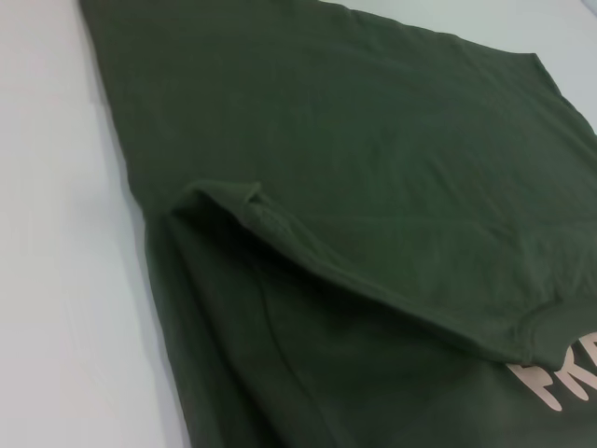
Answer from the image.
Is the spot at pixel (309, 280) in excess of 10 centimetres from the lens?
yes
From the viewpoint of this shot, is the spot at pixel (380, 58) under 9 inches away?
no
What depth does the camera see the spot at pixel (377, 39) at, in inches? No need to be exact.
20 inches
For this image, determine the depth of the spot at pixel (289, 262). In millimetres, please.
279 millimetres
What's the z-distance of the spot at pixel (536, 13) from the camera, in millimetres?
779 millimetres
